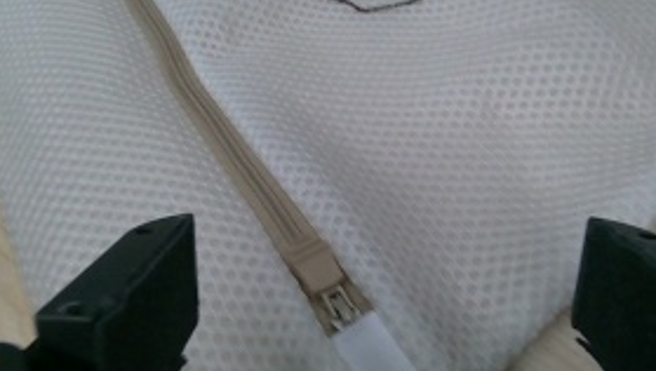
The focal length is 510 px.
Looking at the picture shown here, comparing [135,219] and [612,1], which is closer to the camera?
[135,219]

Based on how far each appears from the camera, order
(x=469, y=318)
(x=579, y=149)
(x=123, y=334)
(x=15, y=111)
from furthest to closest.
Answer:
1. (x=15, y=111)
2. (x=579, y=149)
3. (x=469, y=318)
4. (x=123, y=334)

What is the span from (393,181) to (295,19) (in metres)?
0.082

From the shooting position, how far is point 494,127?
0.156 m

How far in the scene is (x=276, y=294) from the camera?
0.105 meters

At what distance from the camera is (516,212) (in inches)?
5.49

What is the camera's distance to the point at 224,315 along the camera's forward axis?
0.333ft

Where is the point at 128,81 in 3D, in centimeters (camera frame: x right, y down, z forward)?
(-6.8, -3.6, 17.7)

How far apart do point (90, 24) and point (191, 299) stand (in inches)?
6.02

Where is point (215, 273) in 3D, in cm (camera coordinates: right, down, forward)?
(-2.4, 1.9, 11.1)

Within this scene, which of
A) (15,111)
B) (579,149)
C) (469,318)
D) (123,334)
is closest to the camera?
(123,334)

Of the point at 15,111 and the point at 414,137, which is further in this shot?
the point at 15,111

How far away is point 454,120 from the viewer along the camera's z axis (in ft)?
0.522

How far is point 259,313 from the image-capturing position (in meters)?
0.101

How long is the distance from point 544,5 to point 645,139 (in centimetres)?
6.1

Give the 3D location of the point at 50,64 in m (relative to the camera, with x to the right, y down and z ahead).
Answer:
(-0.100, -0.043, 0.186)

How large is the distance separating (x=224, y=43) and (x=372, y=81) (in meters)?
0.059

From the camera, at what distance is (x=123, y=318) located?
66 mm

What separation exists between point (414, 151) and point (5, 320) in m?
0.125

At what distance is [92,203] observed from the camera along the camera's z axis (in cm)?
14.1

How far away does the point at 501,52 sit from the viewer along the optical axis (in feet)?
0.556

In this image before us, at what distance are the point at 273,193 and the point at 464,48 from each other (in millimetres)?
86

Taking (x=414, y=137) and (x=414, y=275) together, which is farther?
(x=414, y=137)
